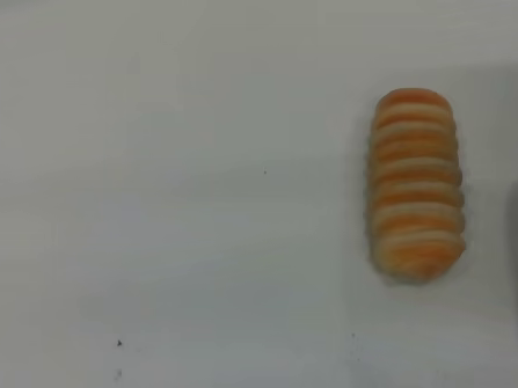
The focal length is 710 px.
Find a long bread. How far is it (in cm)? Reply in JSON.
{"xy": [417, 185], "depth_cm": 47.9}
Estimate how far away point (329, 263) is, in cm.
49.6
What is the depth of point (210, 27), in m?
0.58
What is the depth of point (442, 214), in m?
0.47
